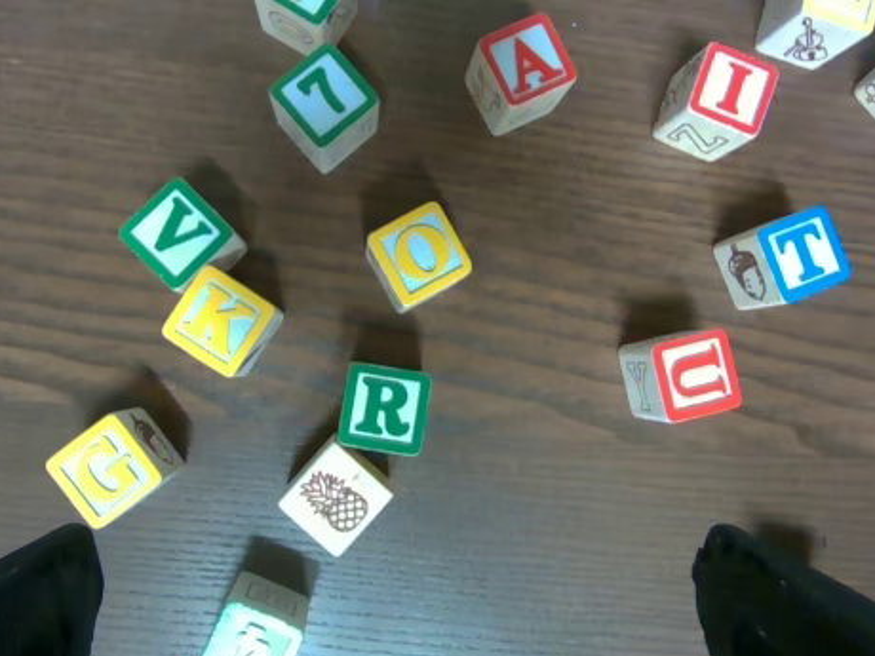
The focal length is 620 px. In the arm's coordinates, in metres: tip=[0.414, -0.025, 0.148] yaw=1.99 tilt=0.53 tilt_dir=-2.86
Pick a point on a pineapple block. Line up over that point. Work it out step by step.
Pineapple block: pixel (339, 495)
Where the gripper would land: (361, 461)
Gap right in the image ≈ -0.008 m
Gap up in the image ≈ -0.012 m
Image right, in the arm's axes = (cos(yaw), sin(yaw)) = (cos(1.99), sin(1.99)) = (-0.407, 0.913)
Image up, in the arm's axes = (-sin(yaw), cos(yaw)) = (-0.913, -0.407)
Move = gap right * image right + gap up * image up = -0.008 * (-0.407, 0.913) + (-0.012) * (-0.913, -0.407) = (0.014, -0.002) m
Goal = tip + move = (0.414, -0.025) + (0.014, -0.002) = (0.428, -0.027) m
Distance to move = sqrt(0.014^2 + (-0.002)^2) = 0.014 m
Lined up to begin with (within 0.02 m)? 0.014 < 0.02, so yes
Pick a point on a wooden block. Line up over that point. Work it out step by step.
Wooden block: pixel (118, 459)
Where the gripper would land: (361, 461)
Gap right in the image ≈ -0.084 m
Gap up in the image ≈ 0.000 m
Image right, in the arm's axes = (cos(yaw), sin(yaw)) = (cos(1.99), sin(1.99)) = (-0.407, 0.913)
Image up, in the arm's axes = (-sin(yaw), cos(yaw)) = (-0.913, -0.407)
Move = gap right * image right + gap up * image up = -0.084 * (-0.407, 0.913) + 0.000 * (-0.913, -0.407) = (0.034, -0.077) m
Goal = tip + move = (0.414, -0.025) + (0.034, -0.077) = (0.448, -0.102) m
Distance to move = sqrt(0.034^2 + (-0.077)^2) = 0.084 m
Lined up to begin with (within 0.02 m)? 0.084 >= 0.02, so no
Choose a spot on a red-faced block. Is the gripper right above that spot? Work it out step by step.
Red-faced block: pixel (678, 367)
Where the gripper would land: (361, 461)
Gap right in the image ≈ 0.117 m
Gap up in the image ≈ 0.034 m
Image right, in the arm's axes = (cos(yaw), sin(yaw)) = (cos(1.99), sin(1.99)) = (-0.407, 0.913)
Image up, in the arm's axes = (-sin(yaw), cos(yaw)) = (-0.913, -0.407)
Move = gap right * image right + gap up * image up = 0.117 * (-0.407, 0.913) + 0.034 * (-0.913, -0.407) = (-0.079, 0.093) m
Goal = tip + move = (0.414, -0.025) + (-0.079, 0.093) = (0.335, 0.068) m
Distance to move = sqrt((-0.079)^2 + 0.093^2) = 0.122 m
Lined up (within 0.02 m)? 0.122 >= 0.02, so no
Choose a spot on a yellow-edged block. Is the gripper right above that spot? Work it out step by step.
Yellow-edged block: pixel (419, 259)
Where the gripper would land: (361, 461)
Gap right in the image ≈ 0.020 m
Gap up in the image ≈ 0.073 m
Image right, in the arm's axes = (cos(yaw), sin(yaw)) = (cos(1.99), sin(1.99)) = (-0.407, 0.913)
Image up, in the arm's axes = (-sin(yaw), cos(yaw)) = (-0.913, -0.407)
Move = gap right * image right + gap up * image up = 0.020 * (-0.407, 0.913) + 0.073 * (-0.913, -0.407) = (-0.075, -0.011) m
Goal = tip + move = (0.414, -0.025) + (-0.075, -0.011) = (0.339, -0.036) m
Distance to move = sqrt((-0.075)^2 + (-0.011)^2) = 0.076 m
Lined up (within 0.02 m)? 0.076 >= 0.02, so no
